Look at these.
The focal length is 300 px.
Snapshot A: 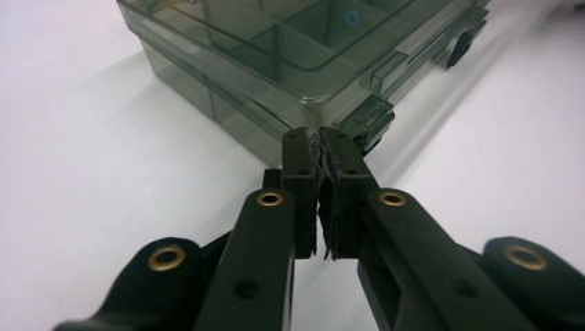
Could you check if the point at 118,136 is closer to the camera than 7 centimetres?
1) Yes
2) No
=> 2
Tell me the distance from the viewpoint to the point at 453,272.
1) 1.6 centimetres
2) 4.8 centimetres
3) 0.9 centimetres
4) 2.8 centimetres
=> 2
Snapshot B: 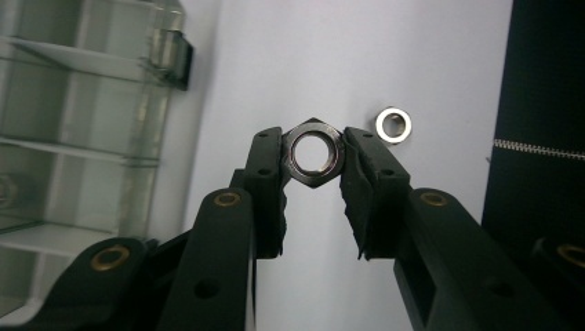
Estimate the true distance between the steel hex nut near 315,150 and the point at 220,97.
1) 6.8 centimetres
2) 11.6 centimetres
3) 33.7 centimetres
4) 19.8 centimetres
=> 1
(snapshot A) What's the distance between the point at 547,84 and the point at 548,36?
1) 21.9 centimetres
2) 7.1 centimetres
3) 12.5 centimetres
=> 2
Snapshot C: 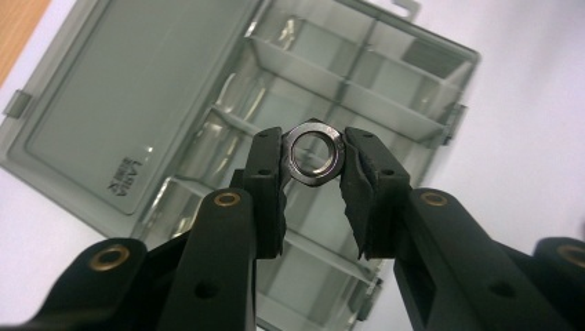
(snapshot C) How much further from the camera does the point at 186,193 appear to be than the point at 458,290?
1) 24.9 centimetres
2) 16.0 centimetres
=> 2
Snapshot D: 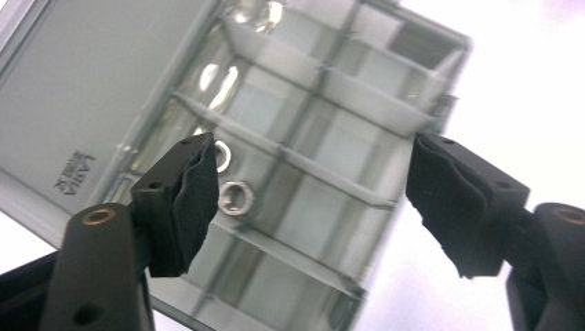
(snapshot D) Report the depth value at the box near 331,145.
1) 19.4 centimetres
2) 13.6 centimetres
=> 1
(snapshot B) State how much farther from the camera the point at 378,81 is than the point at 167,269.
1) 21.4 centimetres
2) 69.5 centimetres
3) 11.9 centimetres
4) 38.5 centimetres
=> 3
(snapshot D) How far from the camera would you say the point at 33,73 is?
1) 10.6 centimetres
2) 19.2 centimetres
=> 2
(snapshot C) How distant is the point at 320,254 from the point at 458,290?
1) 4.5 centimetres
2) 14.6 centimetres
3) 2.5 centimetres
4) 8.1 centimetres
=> 2
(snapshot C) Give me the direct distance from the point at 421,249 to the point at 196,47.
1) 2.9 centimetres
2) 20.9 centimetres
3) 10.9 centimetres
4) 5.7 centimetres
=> 2
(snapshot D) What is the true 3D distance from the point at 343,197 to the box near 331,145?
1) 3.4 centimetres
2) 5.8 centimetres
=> 1
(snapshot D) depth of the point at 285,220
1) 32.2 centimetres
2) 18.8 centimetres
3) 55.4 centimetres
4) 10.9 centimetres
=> 2
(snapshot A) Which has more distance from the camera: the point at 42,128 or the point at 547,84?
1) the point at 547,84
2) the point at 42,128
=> 1
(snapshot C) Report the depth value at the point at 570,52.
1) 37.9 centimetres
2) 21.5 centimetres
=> 2
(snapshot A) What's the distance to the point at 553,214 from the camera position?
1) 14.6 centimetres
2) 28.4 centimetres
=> 1
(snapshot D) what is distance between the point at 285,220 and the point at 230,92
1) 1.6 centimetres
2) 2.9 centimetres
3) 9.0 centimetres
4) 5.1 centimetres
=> 3
